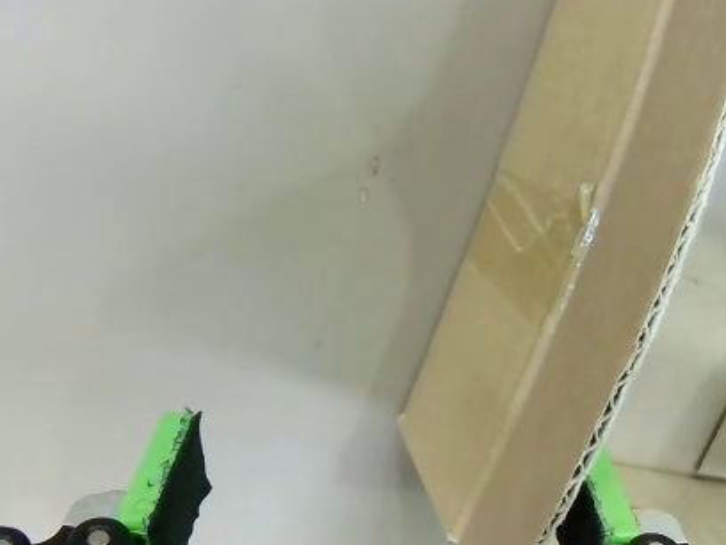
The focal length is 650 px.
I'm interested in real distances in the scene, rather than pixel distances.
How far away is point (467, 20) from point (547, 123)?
0.065 metres

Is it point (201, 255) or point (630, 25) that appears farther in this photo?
point (201, 255)

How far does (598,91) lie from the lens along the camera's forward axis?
227 mm

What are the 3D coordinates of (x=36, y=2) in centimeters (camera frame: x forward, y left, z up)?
(24.8, 14.5, 12.2)

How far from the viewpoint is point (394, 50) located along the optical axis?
11.16 inches

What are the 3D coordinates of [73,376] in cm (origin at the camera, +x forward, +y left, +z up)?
(30.1, 14.5, -5.3)

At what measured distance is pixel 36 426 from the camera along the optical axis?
0.305m

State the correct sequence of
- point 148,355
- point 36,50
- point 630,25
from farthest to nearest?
point 148,355 → point 36,50 → point 630,25

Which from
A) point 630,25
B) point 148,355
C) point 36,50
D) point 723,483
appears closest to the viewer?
point 630,25

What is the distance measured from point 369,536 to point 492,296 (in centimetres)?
17.8

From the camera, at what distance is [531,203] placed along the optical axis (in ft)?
0.851

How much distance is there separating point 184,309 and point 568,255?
0.588ft

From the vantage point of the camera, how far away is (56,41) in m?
0.255

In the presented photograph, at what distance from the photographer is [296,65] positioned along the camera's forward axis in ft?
0.912

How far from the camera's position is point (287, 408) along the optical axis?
32.6 centimetres

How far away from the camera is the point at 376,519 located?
35.7 cm

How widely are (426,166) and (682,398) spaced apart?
223mm

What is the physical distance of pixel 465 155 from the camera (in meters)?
0.303

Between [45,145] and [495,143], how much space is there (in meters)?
0.212

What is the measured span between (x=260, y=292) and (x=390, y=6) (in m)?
0.147

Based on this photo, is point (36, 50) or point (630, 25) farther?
point (36, 50)

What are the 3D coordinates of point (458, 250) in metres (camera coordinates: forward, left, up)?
(0.317, -0.047, 0.011)

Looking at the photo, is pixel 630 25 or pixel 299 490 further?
pixel 299 490
